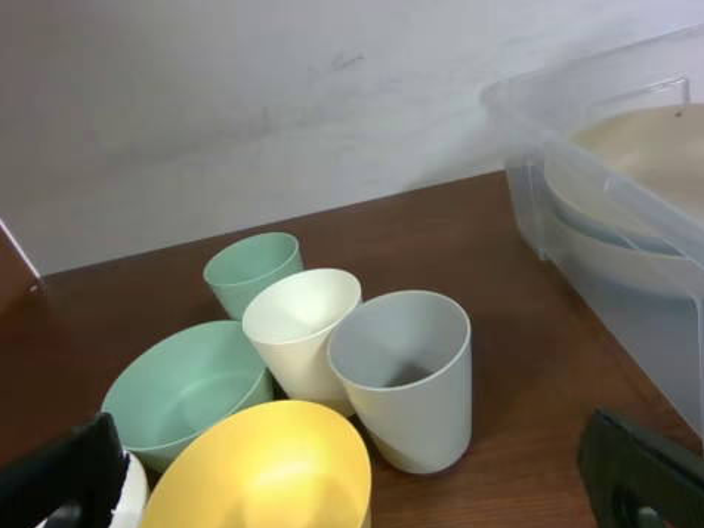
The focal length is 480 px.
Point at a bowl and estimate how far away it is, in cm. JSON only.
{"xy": [271, 475], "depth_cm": 29.0}
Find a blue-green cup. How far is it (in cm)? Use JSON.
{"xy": [261, 259], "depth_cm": 41.0}
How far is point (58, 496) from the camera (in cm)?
7.5
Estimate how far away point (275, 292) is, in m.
0.33
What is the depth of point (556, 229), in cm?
36.7
